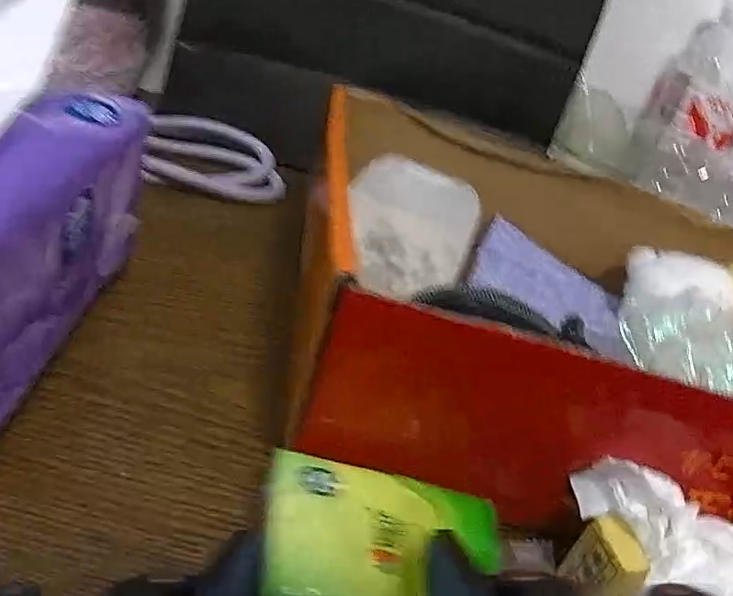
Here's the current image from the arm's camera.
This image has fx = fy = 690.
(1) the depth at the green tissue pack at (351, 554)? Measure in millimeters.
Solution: 143 mm.
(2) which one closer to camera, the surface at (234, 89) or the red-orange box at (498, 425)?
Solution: The red-orange box at (498, 425).
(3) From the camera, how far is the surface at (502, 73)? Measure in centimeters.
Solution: 41.8 cm.
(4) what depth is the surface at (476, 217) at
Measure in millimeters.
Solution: 358 mm.
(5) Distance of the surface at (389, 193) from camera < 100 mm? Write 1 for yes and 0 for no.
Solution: 0
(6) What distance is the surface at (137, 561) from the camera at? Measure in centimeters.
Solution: 15.8 cm.
